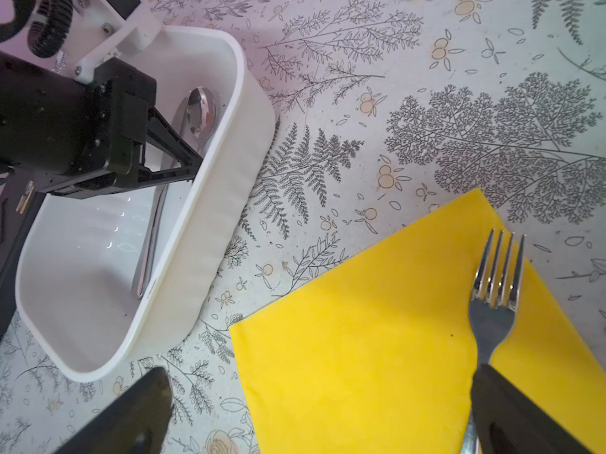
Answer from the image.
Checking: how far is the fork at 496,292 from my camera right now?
0.167 metres

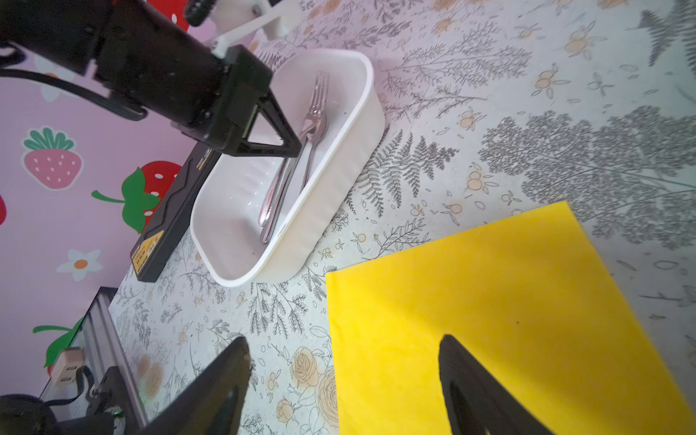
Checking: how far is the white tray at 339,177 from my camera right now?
0.232 metres

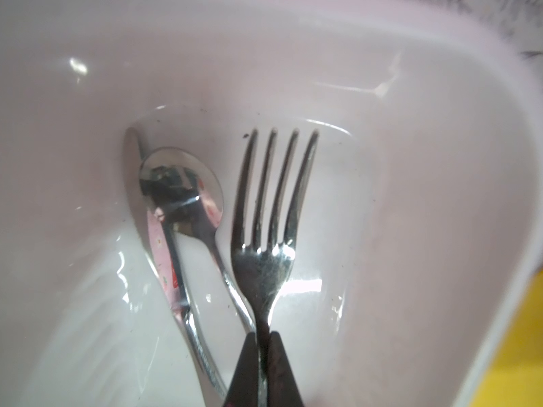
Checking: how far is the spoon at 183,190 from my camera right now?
0.110 metres

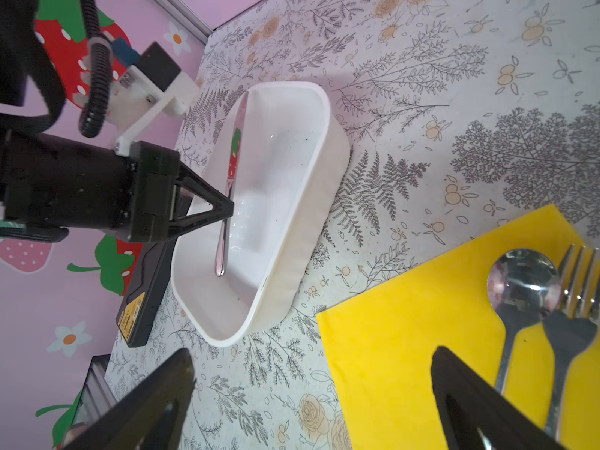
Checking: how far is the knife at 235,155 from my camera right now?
0.296 metres

